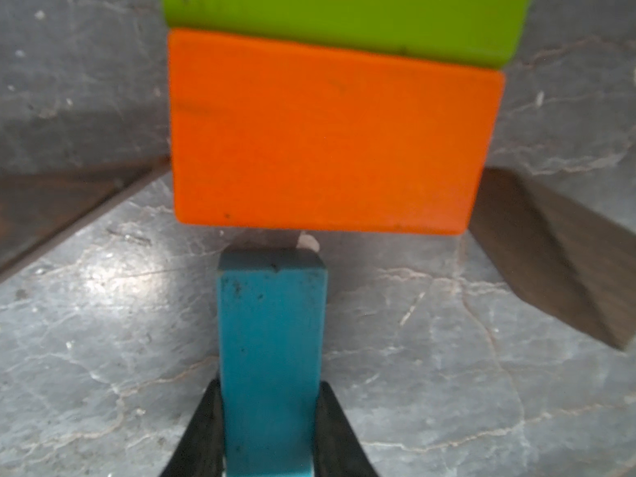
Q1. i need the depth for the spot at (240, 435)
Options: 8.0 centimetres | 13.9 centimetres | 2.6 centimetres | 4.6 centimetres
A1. 8.0 centimetres

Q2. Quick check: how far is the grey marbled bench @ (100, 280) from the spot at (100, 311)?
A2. 1.0 centimetres.

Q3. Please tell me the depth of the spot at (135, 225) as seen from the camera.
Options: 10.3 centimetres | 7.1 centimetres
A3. 7.1 centimetres

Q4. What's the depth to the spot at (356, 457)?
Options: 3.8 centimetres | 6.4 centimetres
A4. 6.4 centimetres

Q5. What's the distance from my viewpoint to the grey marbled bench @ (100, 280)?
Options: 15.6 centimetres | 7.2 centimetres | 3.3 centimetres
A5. 7.2 centimetres

